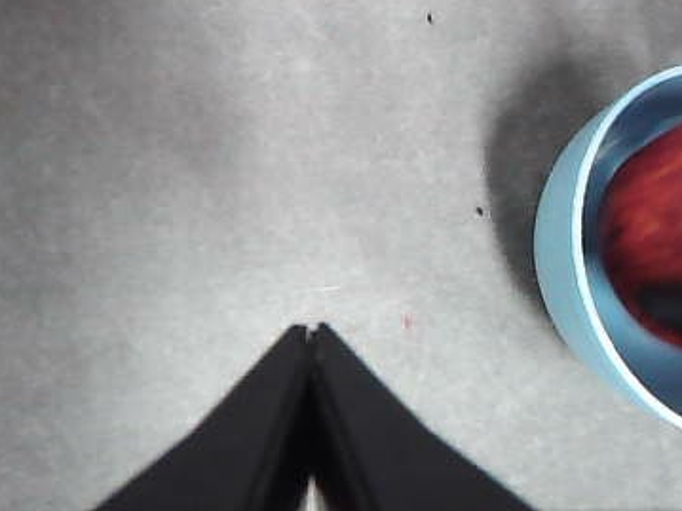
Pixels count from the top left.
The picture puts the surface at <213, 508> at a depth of 3.2 in.
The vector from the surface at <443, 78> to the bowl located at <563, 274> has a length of 3.4 in.
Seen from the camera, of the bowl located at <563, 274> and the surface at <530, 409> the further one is the surface at <530, 409>.
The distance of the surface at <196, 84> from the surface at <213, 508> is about 8.4 in.
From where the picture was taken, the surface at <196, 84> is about 10.9 in away.
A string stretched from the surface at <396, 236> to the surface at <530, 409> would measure 3.0 in.
